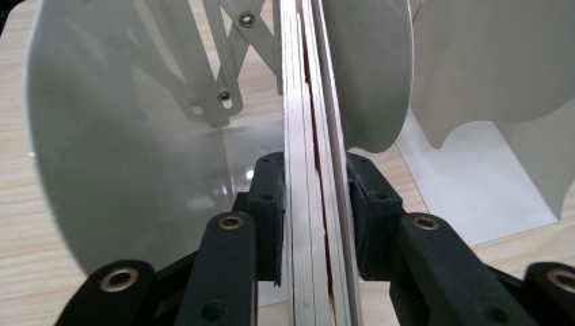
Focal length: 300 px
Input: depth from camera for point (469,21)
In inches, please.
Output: 6.0
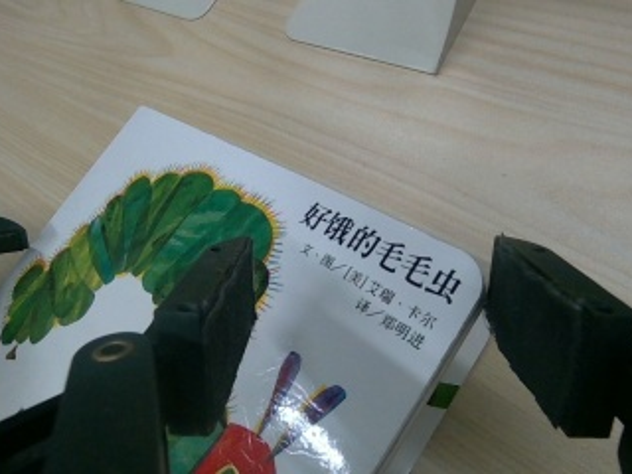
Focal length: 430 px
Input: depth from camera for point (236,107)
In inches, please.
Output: 8.3
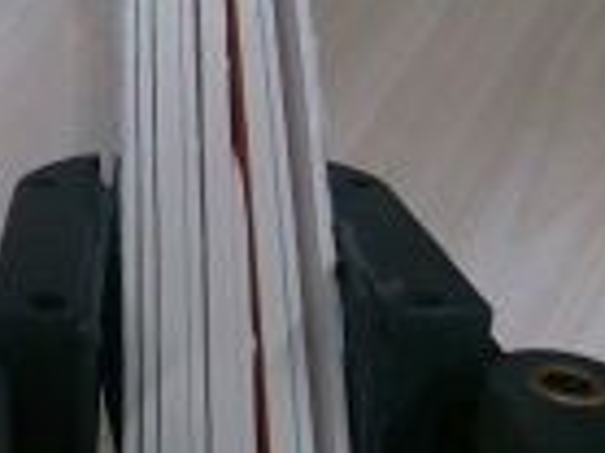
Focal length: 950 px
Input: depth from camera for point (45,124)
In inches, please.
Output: 8.7
